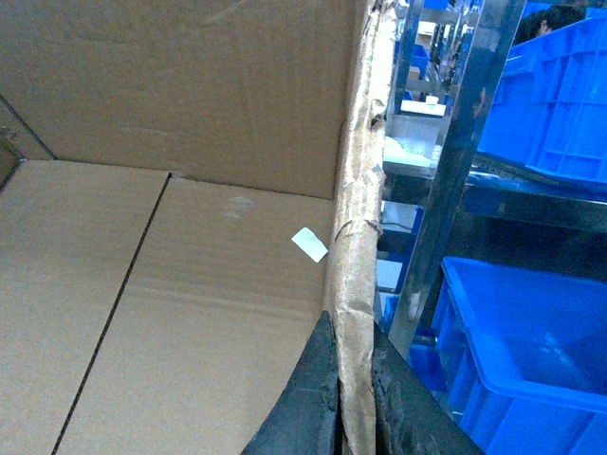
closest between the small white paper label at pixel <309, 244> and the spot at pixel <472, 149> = the small white paper label at pixel <309, 244>
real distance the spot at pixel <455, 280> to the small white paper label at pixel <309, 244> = 20 inches
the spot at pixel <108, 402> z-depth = 9 inches
